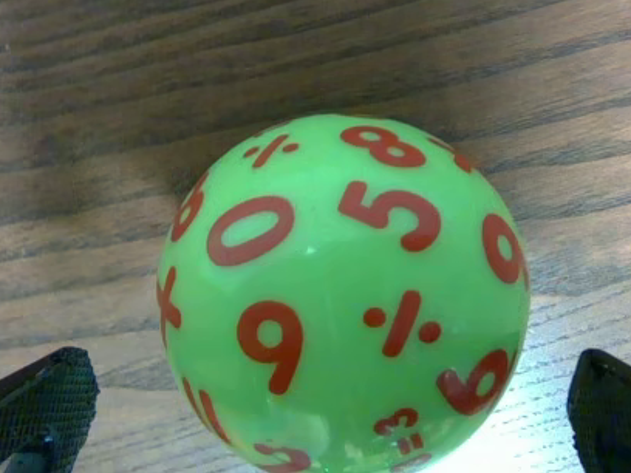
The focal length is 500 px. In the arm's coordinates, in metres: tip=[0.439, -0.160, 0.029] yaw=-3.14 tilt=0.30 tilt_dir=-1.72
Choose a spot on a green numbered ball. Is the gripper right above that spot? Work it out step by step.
Green numbered ball: pixel (345, 280)
Going straight down, the gripper lands at: (319, 376)
Error right in the image ~ 0.002 m
Error up in the image ~ 0.028 m
Image right, in the arm's axes = (cos(yaw), sin(yaw)) = (cos(-3.14), sin(-3.14)) = (-1.000, -0.002)
Image up, in the arm's axes = (-sin(yaw), cos(yaw)) = (0.002, -1.000)
Move = error right * image right + error up * image up = 0.002 * (-1.000, -0.002) + 0.028 * (0.002, -1.000) = (-0.002, -0.028) m
Target = tip + move = (0.439, -0.160) + (-0.002, -0.028) = (0.437, -0.188) m
Distance to move = sqrt((-0.002)**2 + (-0.028)**2) = 0.028 m
Lined up (within 0.02 m)? 0.028 >= 0.02, so no
